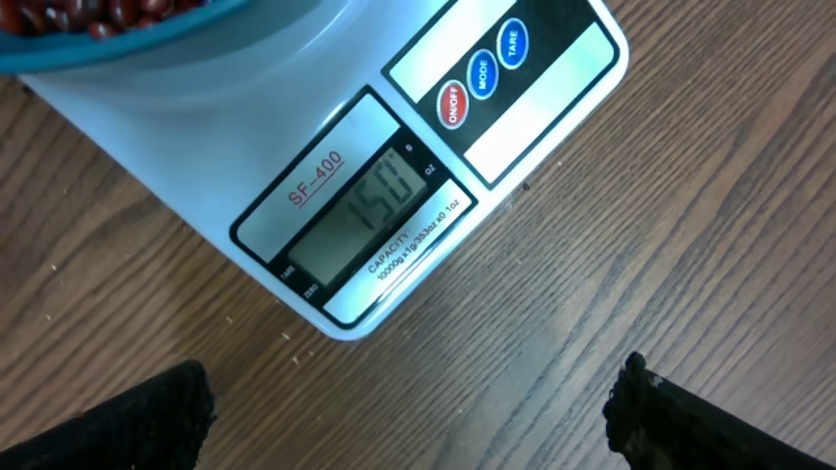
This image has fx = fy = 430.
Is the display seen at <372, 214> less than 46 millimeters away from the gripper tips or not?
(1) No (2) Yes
(1) No
